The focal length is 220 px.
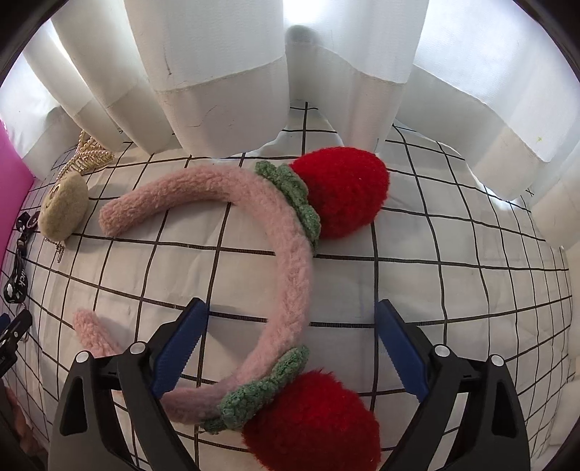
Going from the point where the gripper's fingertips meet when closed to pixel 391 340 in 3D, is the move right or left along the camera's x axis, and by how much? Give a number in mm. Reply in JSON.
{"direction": "right", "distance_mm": 44}

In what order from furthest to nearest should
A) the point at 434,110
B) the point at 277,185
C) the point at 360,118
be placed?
the point at 434,110
the point at 360,118
the point at 277,185

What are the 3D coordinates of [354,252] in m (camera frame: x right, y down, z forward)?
(0.037, 0.004, 0.127)

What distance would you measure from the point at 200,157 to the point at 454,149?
0.250 m

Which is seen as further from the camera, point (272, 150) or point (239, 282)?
point (272, 150)

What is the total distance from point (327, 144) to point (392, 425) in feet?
0.661

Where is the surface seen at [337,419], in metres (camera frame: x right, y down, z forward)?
(0.017, 0.064, 0.063)

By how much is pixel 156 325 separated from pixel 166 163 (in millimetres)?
133

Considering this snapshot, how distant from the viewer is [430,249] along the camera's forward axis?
12.8cm

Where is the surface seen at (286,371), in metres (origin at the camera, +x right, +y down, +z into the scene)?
(-0.002, 0.043, 0.069)

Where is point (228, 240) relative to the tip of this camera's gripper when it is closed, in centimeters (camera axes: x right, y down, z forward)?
(-3.9, -4.0, 0.2)

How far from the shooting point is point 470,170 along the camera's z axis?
0.161m

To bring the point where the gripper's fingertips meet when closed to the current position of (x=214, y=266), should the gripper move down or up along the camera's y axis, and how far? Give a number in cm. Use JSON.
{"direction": "up", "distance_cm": 2.5}

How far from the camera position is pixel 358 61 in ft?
0.319

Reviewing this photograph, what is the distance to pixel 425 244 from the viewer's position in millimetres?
129

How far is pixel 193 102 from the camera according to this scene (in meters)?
0.109

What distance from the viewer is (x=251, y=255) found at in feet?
0.417

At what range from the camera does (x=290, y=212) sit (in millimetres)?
101

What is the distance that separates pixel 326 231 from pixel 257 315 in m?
0.057

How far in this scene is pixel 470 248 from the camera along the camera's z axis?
0.421 ft

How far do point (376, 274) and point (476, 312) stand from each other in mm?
84

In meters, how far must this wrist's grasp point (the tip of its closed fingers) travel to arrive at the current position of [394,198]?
0.103

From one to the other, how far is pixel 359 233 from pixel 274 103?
110mm

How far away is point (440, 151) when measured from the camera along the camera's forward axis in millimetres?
171

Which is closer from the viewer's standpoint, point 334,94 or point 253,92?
point 253,92

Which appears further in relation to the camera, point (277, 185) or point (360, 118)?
point (360, 118)

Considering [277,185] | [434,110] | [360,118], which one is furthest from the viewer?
[434,110]
